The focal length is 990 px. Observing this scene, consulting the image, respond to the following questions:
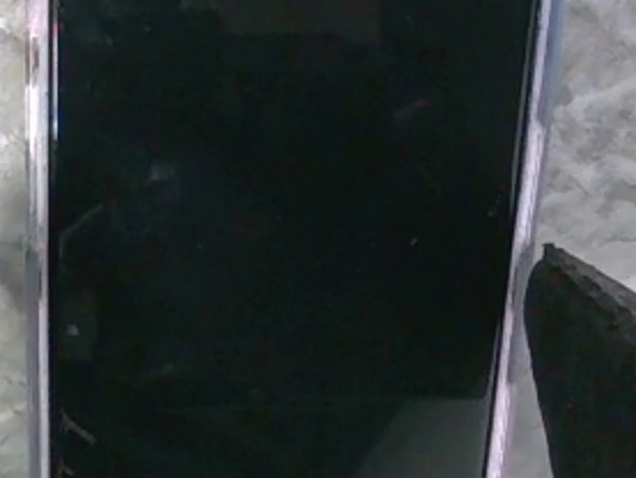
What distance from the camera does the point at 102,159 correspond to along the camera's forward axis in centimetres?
14.8

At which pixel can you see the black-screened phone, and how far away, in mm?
(281, 230), 152 mm

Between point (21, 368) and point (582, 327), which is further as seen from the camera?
point (21, 368)

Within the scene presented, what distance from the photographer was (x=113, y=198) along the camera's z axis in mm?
149

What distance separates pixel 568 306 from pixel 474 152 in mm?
32

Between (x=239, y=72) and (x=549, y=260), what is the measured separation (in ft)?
0.169

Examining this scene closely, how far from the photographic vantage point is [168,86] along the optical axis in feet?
0.474

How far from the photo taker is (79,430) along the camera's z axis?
16.0cm

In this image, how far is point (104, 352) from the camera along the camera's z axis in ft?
0.514

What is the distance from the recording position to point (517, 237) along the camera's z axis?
15.7cm

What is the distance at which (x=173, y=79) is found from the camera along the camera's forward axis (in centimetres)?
14.4

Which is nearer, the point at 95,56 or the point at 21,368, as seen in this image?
the point at 95,56

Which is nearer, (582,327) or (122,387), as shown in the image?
(582,327)

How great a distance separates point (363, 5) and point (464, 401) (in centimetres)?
6.5

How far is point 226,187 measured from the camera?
149 millimetres

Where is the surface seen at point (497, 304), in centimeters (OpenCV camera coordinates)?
(2.8, 1.0, 15.9)

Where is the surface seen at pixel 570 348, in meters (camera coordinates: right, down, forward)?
(0.032, 0.013, 0.127)

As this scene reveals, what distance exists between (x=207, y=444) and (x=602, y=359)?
7.0 cm
